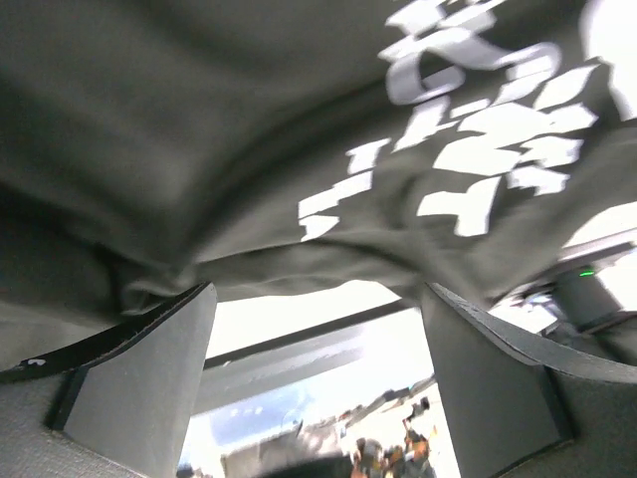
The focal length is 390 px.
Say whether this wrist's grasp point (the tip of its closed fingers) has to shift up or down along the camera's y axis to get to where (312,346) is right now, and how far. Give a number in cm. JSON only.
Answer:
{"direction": "down", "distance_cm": 6.8}

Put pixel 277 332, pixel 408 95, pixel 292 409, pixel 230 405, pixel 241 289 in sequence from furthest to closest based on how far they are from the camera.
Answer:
pixel 292 409
pixel 230 405
pixel 277 332
pixel 241 289
pixel 408 95

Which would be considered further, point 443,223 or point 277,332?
point 277,332

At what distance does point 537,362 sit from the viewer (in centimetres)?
7.3

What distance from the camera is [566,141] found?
7.29 inches

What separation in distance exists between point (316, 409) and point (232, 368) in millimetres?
380

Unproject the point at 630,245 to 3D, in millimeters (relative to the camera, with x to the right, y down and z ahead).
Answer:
(386, -8, 468)

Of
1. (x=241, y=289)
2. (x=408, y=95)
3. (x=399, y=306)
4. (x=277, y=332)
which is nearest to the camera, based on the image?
(x=408, y=95)

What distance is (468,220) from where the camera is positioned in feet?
0.709

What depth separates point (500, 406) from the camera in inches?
3.30

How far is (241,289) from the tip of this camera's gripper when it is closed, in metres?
0.067

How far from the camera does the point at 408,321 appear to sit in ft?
1.310

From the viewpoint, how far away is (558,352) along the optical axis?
0.082m

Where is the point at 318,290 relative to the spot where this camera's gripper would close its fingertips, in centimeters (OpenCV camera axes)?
(0.5, 0.6, 8.7)

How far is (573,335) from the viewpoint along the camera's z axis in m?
0.439

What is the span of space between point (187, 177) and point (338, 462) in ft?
3.582

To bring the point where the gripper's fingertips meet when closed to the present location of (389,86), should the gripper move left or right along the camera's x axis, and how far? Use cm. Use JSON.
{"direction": "right", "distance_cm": 2.7}

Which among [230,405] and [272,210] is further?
[230,405]

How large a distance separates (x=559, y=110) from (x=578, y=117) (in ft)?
0.048

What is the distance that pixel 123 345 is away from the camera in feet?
0.290

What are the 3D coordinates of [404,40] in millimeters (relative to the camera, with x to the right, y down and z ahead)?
(28, -64, 118)

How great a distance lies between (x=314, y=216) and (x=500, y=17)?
94 mm

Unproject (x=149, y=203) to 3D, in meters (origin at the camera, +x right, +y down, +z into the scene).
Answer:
(-0.056, -0.016, 0.134)

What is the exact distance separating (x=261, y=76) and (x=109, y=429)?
9.6 cm

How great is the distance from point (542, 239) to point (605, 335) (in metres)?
0.278

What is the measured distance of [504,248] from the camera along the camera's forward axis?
9.34 inches

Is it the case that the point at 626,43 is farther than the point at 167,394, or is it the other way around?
the point at 626,43
